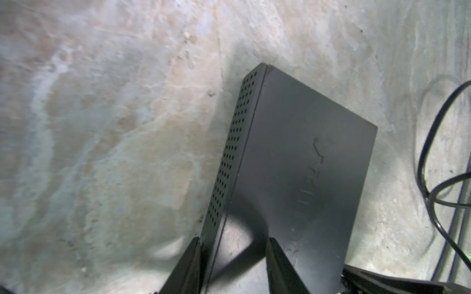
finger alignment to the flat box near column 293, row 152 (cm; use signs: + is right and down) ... (4, -4)
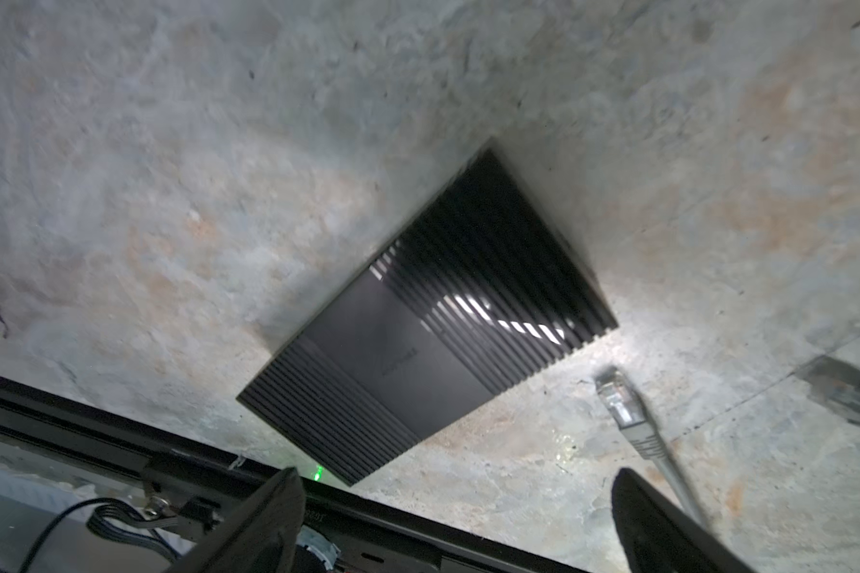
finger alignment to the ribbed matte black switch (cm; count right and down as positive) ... (-1, -3)
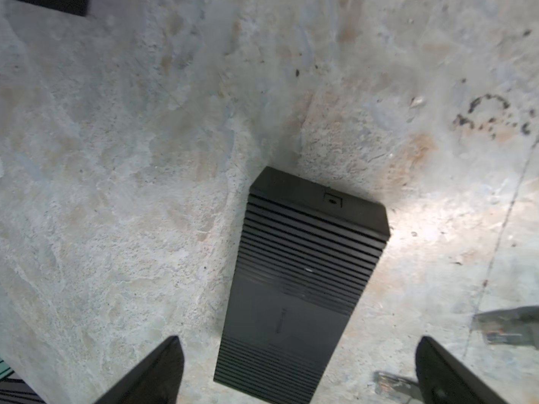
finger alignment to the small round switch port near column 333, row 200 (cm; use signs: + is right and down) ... (2, -3)
